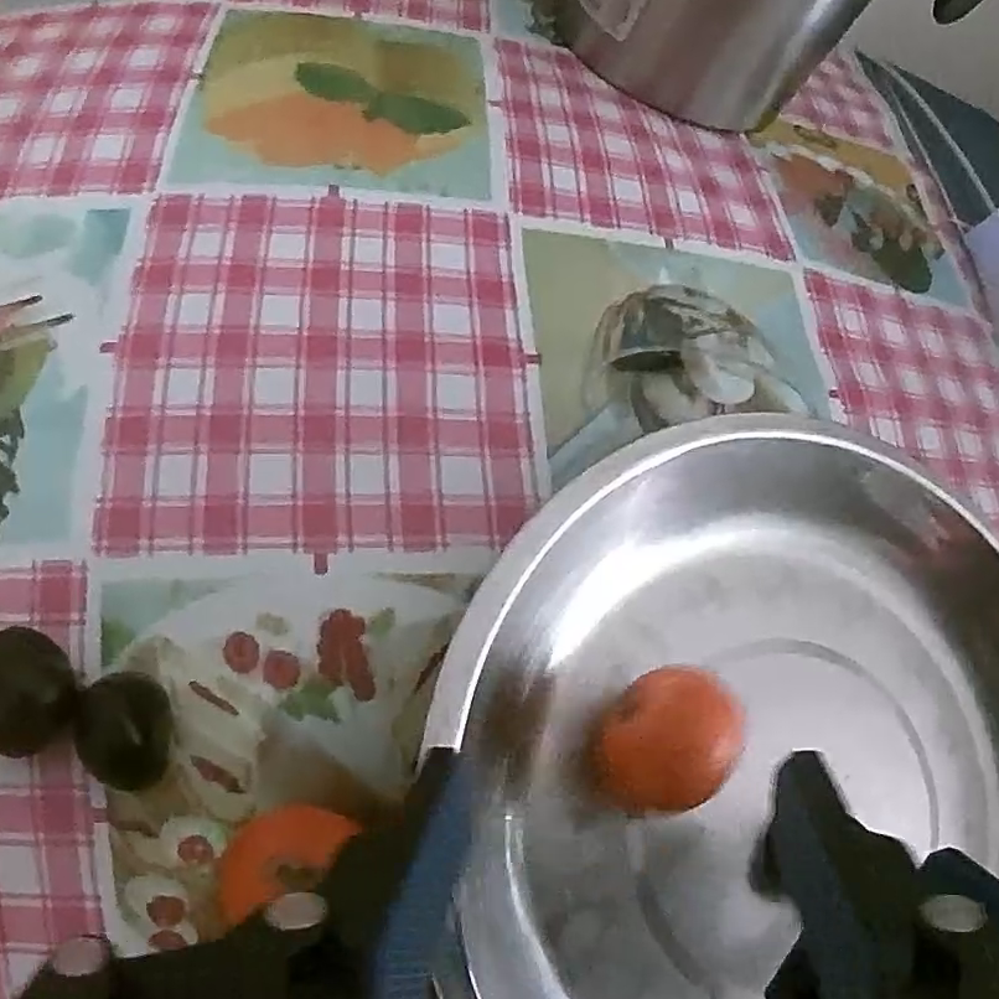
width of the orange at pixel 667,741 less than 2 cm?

no

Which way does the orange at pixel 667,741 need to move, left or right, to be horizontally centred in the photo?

left

